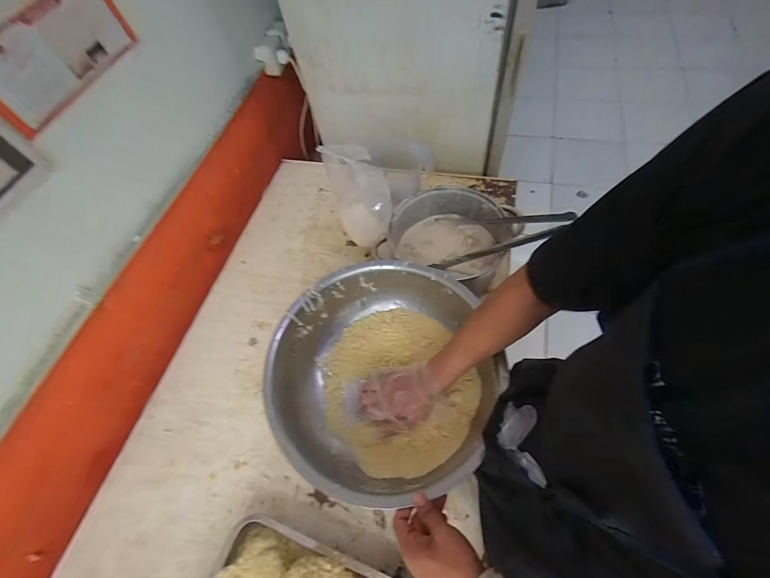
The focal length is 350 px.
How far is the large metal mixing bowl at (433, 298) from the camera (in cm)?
60.4
